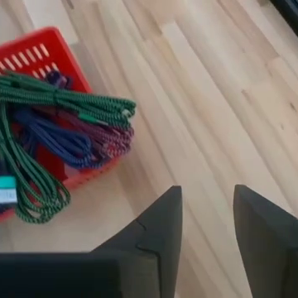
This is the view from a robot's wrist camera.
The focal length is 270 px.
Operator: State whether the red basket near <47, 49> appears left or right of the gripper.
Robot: Looks like left.
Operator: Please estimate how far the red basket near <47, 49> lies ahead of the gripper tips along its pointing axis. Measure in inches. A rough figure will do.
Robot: Close to 8 in.
